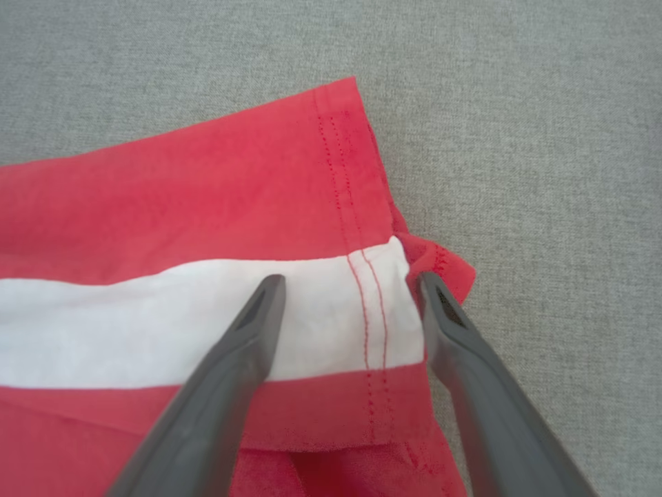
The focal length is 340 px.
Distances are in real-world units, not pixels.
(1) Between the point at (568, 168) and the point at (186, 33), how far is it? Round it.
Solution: 0.20 m.
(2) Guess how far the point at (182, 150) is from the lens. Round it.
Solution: 0.16 m.
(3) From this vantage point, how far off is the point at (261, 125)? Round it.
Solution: 0.16 m.
